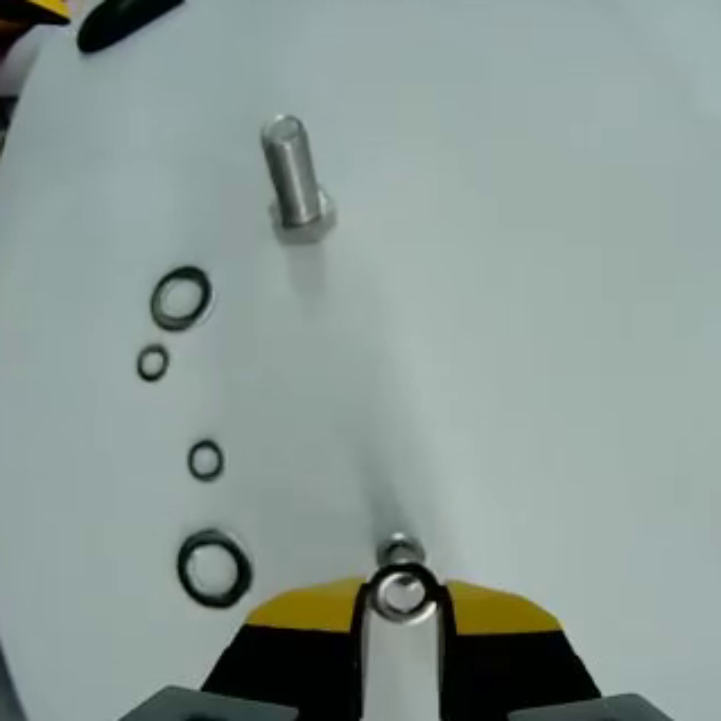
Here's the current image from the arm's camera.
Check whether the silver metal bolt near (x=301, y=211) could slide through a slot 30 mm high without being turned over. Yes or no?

no

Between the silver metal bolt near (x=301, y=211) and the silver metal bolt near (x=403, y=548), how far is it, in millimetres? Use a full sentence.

In the real scene, the silver metal bolt near (x=403, y=548) and the silver metal bolt near (x=301, y=211) are separated by 155 mm, point to point.

